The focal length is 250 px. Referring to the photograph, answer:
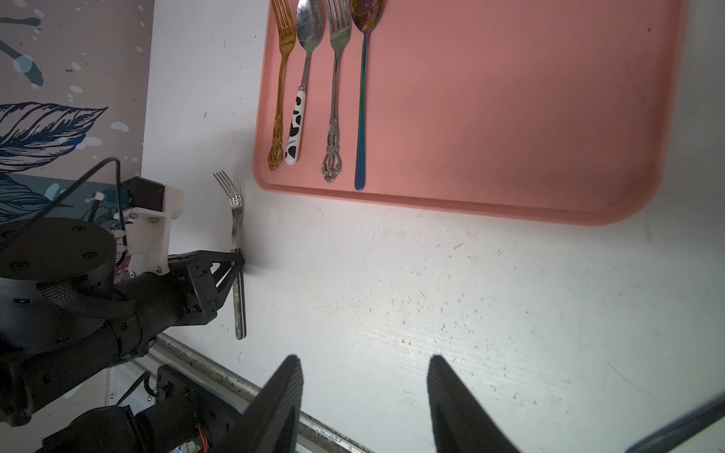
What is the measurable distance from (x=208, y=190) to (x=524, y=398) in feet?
1.493

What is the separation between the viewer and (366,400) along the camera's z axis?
26.4 cm

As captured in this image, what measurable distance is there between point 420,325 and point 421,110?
0.191 m

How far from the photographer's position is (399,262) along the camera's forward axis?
0.828ft

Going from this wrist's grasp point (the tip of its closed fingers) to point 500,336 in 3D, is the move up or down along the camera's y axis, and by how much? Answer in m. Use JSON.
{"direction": "down", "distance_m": 0.036}

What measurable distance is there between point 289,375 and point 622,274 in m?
0.228

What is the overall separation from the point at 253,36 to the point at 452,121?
0.314 meters

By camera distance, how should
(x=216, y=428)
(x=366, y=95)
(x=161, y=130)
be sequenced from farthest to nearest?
(x=161, y=130) > (x=216, y=428) > (x=366, y=95)

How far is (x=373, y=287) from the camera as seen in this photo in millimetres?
265

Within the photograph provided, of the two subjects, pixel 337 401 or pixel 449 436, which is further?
pixel 337 401

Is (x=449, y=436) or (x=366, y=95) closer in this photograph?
(x=449, y=436)

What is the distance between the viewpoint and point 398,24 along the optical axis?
25.7 cm

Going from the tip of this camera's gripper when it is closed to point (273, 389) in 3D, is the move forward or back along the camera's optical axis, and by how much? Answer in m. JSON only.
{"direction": "back", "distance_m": 0.020}

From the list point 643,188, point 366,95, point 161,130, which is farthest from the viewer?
point 161,130

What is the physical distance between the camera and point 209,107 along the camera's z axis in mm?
402

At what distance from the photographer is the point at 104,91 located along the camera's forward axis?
1.598 feet

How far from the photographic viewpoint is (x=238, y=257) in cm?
32.9

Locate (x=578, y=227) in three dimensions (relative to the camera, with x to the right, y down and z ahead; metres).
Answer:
(0.161, 0.003, 0.190)

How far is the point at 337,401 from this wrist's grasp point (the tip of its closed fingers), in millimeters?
229

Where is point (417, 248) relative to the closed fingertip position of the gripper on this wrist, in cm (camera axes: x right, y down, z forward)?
(5.2, -2.9, 14.9)

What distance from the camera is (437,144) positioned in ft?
0.777

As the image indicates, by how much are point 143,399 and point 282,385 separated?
591 mm

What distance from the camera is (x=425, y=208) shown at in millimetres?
234

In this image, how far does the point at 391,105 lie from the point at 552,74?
13.3cm

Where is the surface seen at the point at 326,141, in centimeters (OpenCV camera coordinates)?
(-4.2, -8.9, 29.4)

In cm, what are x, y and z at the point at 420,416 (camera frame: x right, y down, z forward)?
(5.4, 16.9, 23.9)
